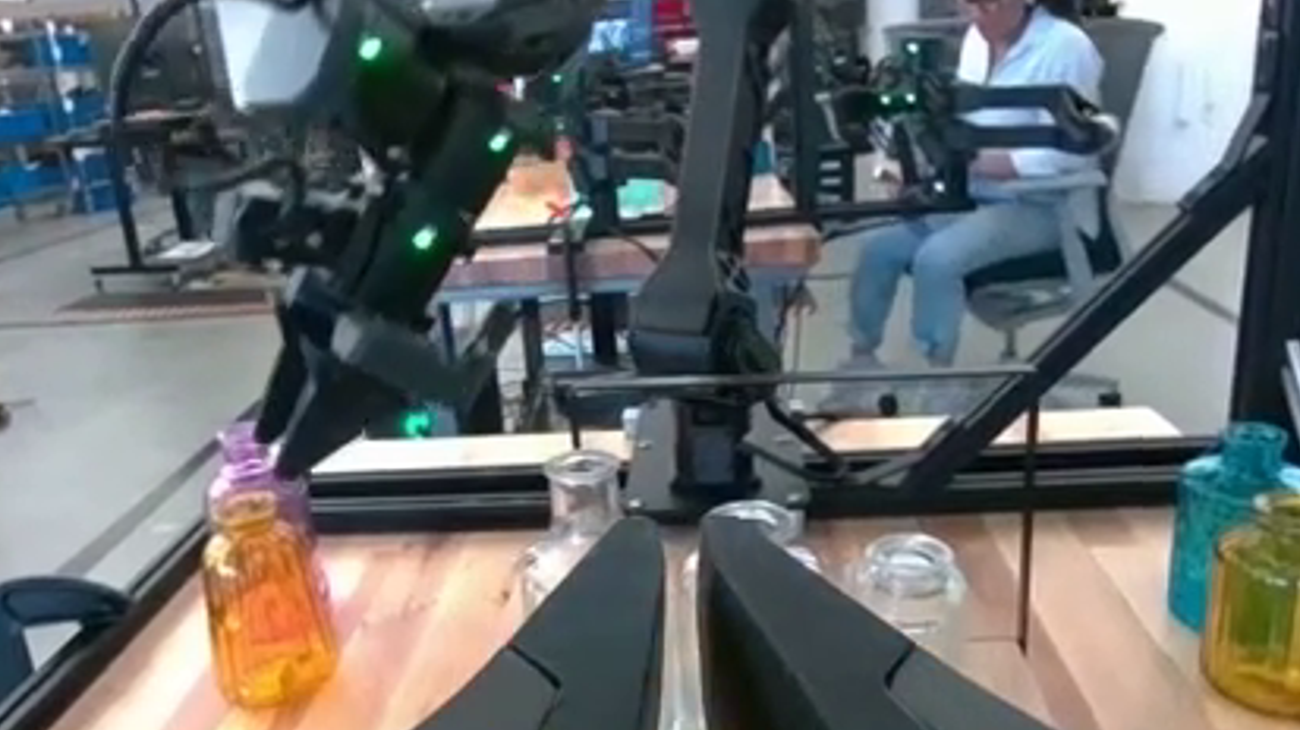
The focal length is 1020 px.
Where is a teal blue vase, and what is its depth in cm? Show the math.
Pixel: (1235, 473)
Edge pixels: (1168, 576), (1284, 435)
Span in pixels = √((1284 - 1168)² + (576 - 435)²) = 183 px
True span ≈ 9.6 cm
Distance = focal length × true span / span in pixels = 1020 × 9.6 / 183 = 53.5 cm
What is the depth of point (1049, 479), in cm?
70.7
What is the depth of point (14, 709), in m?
0.552
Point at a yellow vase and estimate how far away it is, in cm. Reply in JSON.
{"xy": [1292, 574], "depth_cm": 46.5}
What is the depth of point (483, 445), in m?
0.894
